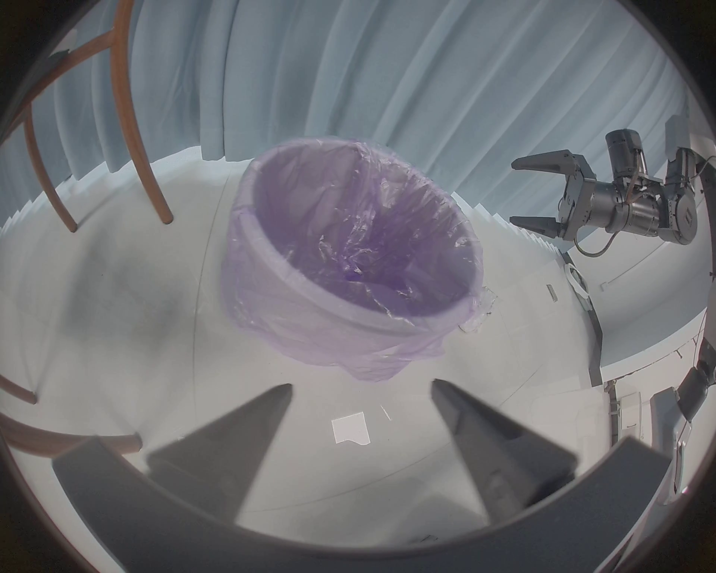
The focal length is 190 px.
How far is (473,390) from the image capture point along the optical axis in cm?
37.7

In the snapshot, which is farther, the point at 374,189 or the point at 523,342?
the point at 523,342

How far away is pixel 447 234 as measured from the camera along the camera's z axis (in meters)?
0.20

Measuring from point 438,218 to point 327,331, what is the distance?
0.19 meters

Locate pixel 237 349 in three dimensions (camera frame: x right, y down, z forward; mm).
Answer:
(-189, 99, 265)

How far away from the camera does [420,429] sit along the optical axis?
29.9 centimetres

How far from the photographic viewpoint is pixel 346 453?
0.804 feet

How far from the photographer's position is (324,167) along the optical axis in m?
0.20

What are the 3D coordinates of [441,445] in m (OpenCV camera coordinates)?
(0.164, 0.310, 0.294)

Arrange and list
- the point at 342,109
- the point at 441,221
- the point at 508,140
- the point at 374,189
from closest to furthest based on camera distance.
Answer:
the point at 441,221
the point at 374,189
the point at 342,109
the point at 508,140

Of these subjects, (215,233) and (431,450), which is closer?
(431,450)

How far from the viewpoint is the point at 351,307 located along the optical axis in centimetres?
9.7

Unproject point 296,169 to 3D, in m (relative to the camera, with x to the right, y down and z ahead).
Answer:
(-0.064, -0.122, 0.177)

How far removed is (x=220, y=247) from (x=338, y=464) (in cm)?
43.5

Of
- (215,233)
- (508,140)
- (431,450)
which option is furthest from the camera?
(508,140)

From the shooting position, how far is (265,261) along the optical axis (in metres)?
0.09

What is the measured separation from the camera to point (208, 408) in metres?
0.21

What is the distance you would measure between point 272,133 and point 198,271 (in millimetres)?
418

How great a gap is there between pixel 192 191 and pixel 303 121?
1.041 feet

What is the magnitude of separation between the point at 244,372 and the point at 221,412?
0.232 feet

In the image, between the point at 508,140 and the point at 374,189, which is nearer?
the point at 374,189

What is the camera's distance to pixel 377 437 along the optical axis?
0.27m

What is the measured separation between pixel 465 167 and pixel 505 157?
0.726 ft
